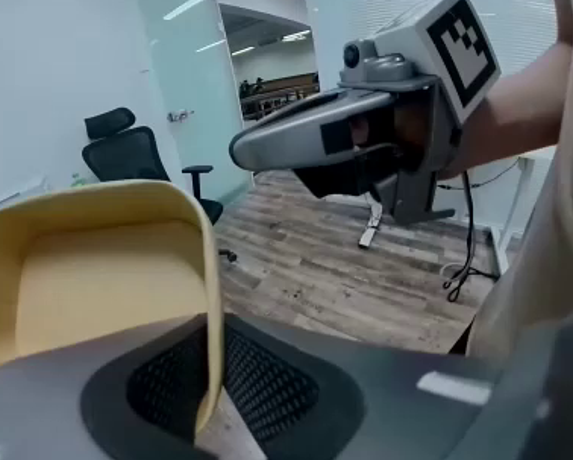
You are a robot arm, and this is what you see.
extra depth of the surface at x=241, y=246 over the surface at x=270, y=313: 49 cm
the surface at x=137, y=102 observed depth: 125 cm
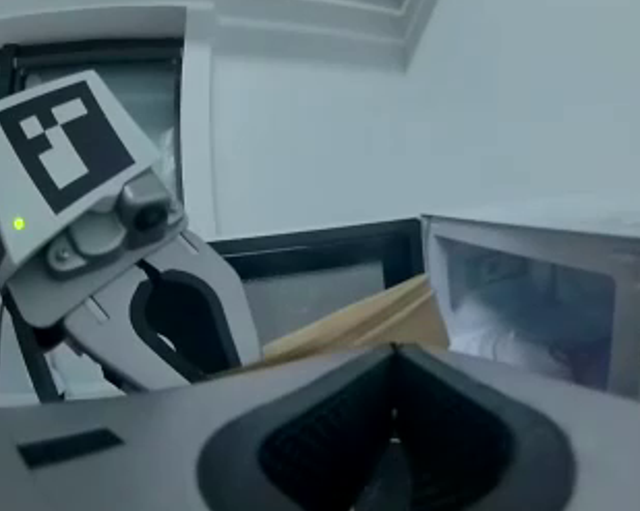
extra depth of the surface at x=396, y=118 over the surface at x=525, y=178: 54 cm
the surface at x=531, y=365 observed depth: 34 cm
